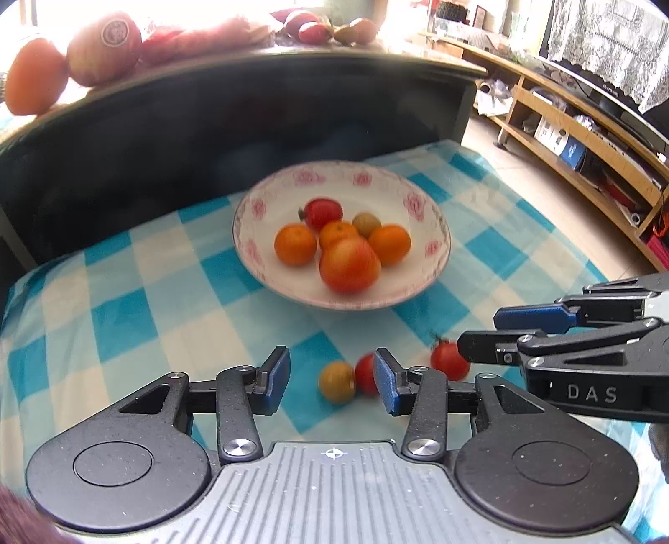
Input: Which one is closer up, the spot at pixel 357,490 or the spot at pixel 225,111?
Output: The spot at pixel 357,490
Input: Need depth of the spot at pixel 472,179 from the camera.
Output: Roughly 36.4 cm
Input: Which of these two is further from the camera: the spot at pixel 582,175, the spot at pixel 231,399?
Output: The spot at pixel 582,175
